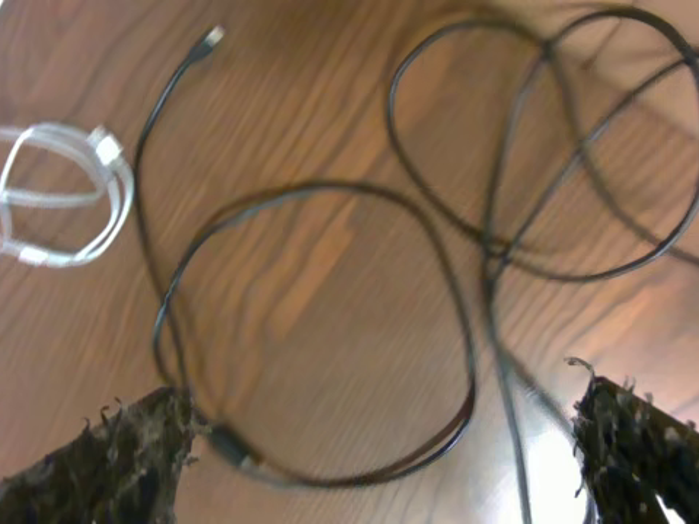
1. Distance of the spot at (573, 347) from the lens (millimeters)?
Close to 303 millimeters.
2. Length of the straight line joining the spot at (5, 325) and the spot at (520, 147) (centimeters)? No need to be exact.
Looks like 43 centimeters.
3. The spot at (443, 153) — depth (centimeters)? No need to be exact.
32 centimeters from the camera.
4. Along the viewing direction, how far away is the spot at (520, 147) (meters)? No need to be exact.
Approximately 0.31 meters.
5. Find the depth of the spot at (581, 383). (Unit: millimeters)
The depth is 302 millimeters.
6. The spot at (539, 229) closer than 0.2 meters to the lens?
No
